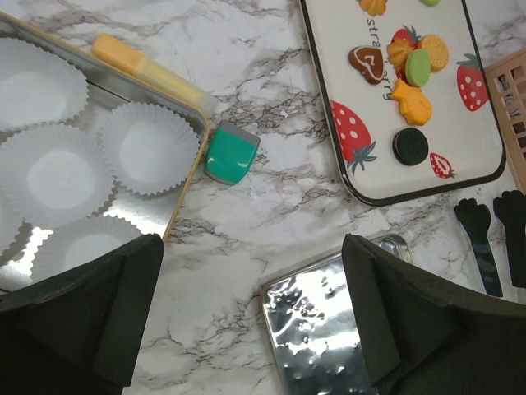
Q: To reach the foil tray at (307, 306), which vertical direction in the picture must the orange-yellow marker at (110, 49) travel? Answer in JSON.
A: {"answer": "down"}
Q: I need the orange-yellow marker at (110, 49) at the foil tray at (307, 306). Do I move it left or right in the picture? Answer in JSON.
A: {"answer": "right"}
